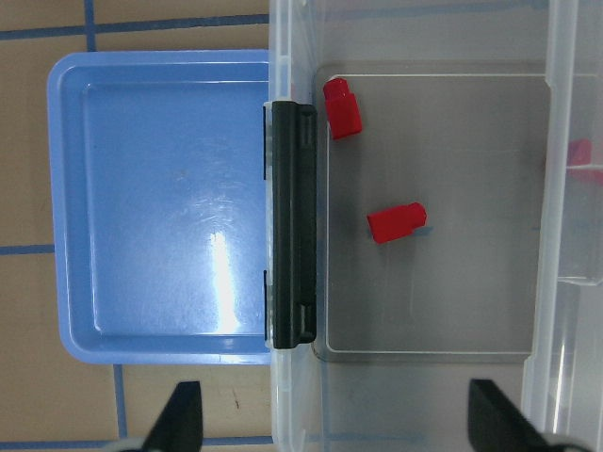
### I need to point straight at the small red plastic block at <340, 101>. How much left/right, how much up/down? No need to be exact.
Right: 24 millimetres, then up: 154 millimetres

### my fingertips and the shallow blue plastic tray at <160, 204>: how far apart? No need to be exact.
Around 379 millimetres

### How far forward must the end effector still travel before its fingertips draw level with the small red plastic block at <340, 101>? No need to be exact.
Around 292 millimetres

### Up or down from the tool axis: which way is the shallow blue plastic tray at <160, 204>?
Up

